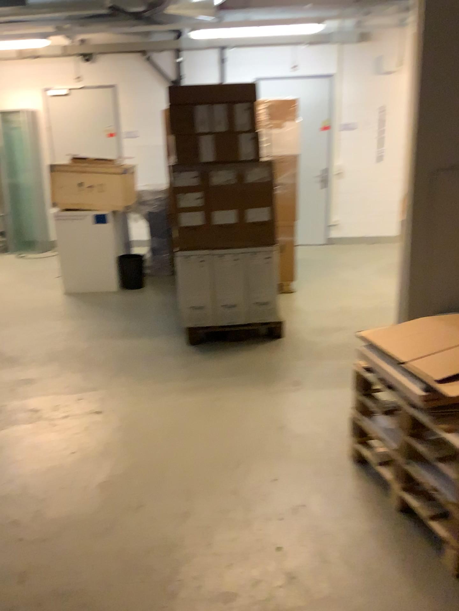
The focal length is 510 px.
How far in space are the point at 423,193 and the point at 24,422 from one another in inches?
105

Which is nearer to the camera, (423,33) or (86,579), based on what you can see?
(86,579)

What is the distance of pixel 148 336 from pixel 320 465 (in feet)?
6.94

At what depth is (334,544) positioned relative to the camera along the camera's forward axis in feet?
6.54

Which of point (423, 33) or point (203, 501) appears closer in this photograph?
point (203, 501)

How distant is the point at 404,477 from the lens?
216 cm

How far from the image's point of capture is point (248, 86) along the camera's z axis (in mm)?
3559

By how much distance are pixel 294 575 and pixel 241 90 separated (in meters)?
2.99

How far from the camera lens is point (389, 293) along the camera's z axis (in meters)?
4.89

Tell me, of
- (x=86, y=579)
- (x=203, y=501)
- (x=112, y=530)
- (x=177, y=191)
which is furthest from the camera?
(x=177, y=191)

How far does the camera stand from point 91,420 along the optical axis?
2.96m

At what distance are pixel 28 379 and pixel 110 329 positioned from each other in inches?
39.5

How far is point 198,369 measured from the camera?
3.56 metres

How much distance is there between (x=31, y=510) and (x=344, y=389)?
1.92 meters

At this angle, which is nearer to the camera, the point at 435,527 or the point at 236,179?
the point at 435,527

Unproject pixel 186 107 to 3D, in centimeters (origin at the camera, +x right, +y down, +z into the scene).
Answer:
(-29, -133, 354)

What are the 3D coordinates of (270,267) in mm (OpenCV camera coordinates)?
(320, -242, 3910)

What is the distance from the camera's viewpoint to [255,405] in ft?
10.1

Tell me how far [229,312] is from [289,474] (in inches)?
67.9

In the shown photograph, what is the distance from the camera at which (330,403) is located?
10.0 feet

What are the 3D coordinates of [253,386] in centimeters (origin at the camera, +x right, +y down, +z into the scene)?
(16, 57, 330)

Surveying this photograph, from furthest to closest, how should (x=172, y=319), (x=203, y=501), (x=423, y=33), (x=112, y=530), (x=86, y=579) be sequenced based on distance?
(x=172, y=319) > (x=423, y=33) > (x=203, y=501) > (x=112, y=530) > (x=86, y=579)

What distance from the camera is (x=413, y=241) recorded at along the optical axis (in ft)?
9.88
